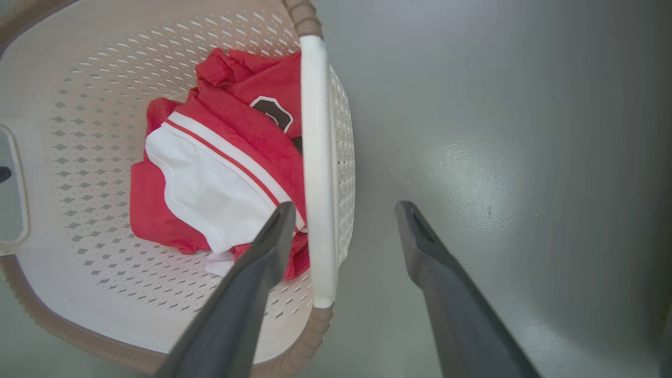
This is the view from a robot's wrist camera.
(1) Any idea how far the floor at (x=499, y=158) is from the basket at (x=79, y=130)? [inches]
Solution: 14.7 inches
(2) For this image, is the floor at (x=499, y=158) less than 5 inches away from the camera?
Solution: No
(3) Under 5 inches from the camera, the clothes at (x=209, y=184)?
Solution: No
(4) Find the distance between the basket at (x=79, y=130) and the camera. [inches]
Solution: 8.9 inches
(5) the depth at point (x=184, y=171)? [inches]
Solution: 8.4 inches
(6) In this picture, how far from the camera is point (x=357, y=317)? [inches]
Solution: 10.5 inches
(7) Need the farther of point (x=436, y=58) and point (x=342, y=345) from the camera.
Solution: Point (x=342, y=345)
(8) Tell me if point (x=157, y=307) is nearer to the camera than 3.4 inches.
Solution: No
